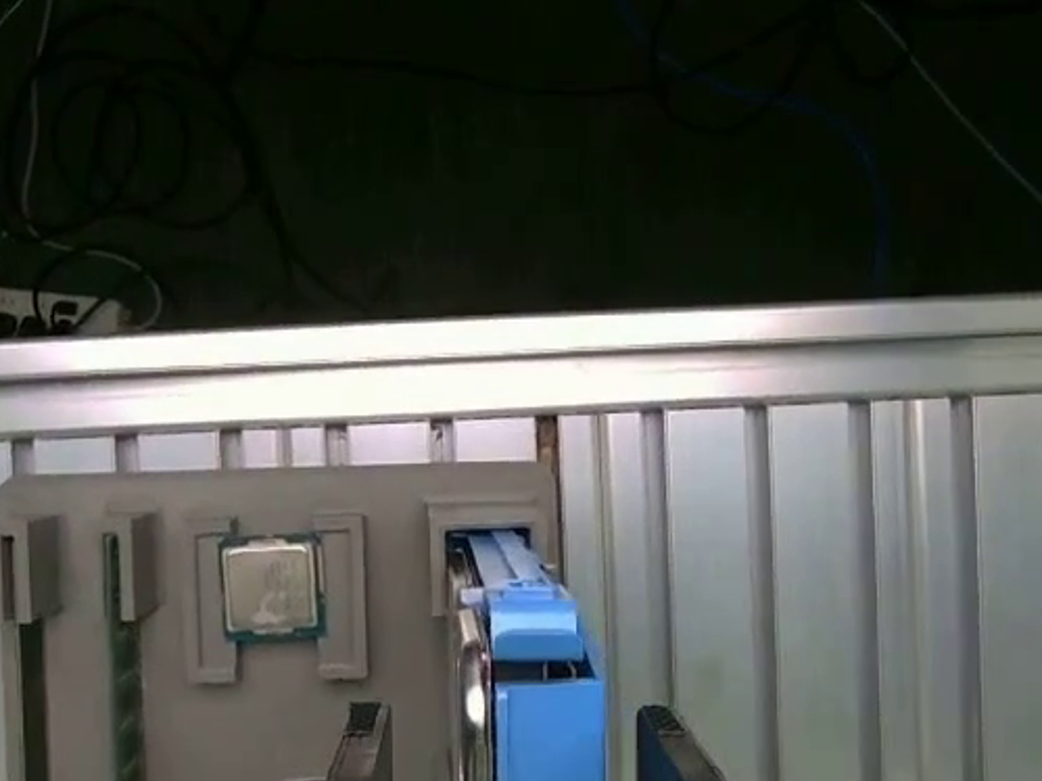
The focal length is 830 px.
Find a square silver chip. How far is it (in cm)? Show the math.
Pixel: (268, 573)
Endpoints: (270, 536), (274, 637)
Size in pixels = sqrt((274 - 270)^2 + (637 - 536)^2) = 101 px
True size: about 3.6 cm
Depth = focal length * true size / size in pixels = 830 * 3.6 / 101 = 29.6 cm
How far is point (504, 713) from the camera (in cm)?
15.4
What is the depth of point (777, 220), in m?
1.161
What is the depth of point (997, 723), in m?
0.318
